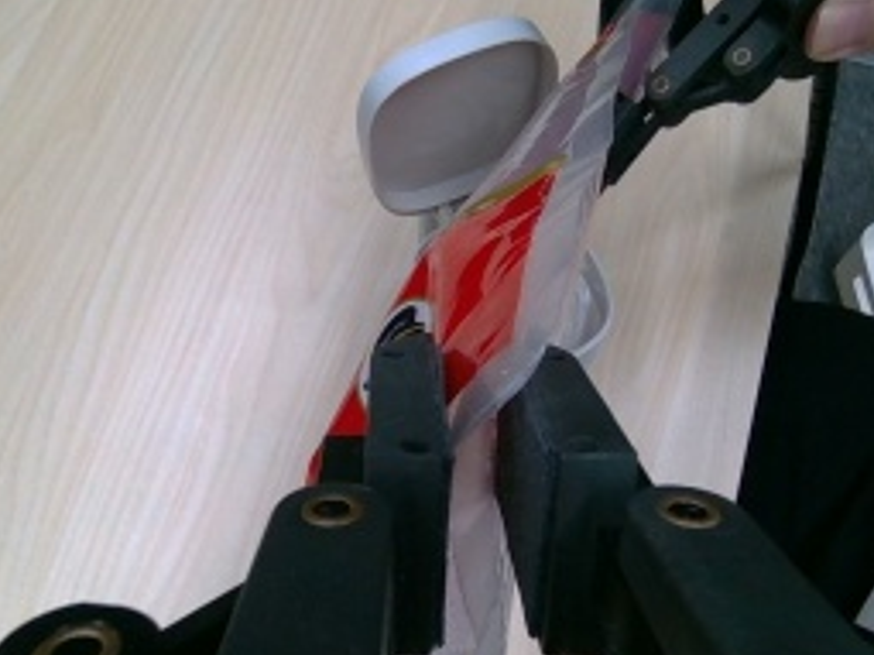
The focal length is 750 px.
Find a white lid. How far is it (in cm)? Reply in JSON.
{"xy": [450, 101], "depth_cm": 26.0}
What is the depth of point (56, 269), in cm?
42.6
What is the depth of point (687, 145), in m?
0.43
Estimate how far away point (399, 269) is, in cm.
41.6
